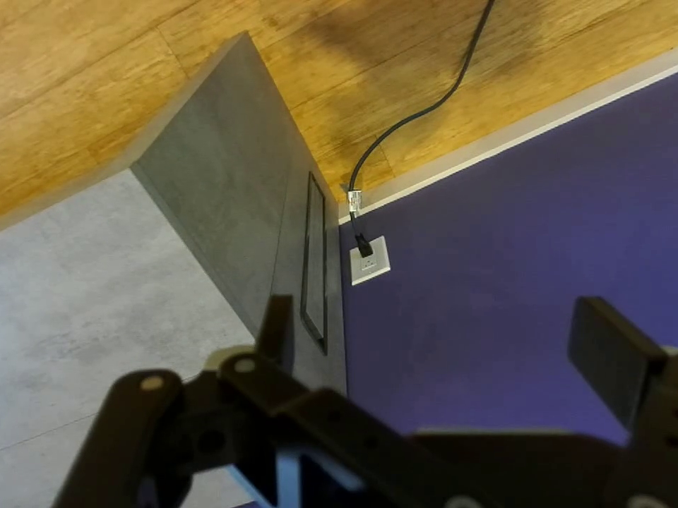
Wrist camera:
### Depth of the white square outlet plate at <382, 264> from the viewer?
about 97.3 cm

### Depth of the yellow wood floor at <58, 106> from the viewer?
about 111.2 cm

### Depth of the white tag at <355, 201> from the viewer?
about 101.0 cm

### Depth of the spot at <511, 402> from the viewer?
about 61.1 cm

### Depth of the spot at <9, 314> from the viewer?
about 48.3 cm

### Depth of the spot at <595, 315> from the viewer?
about 14.5 cm

